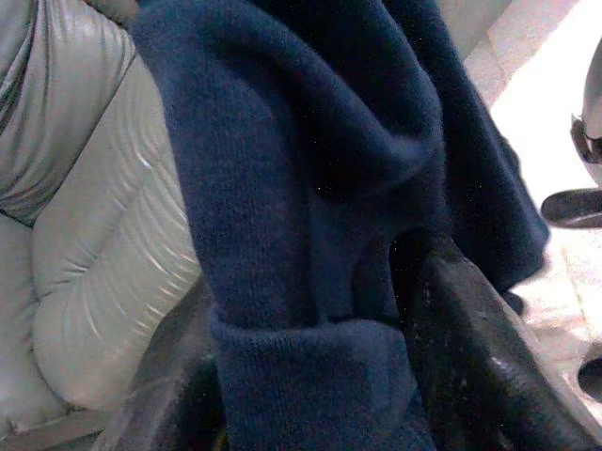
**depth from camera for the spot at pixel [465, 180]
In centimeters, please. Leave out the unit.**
9.8

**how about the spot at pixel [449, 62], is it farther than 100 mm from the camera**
no

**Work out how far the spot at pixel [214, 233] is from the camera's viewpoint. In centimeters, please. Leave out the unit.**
5.6

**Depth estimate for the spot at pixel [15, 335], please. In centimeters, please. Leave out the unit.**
68.4

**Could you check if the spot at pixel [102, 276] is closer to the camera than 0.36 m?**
no

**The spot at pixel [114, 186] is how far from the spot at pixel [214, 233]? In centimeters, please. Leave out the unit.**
72.2

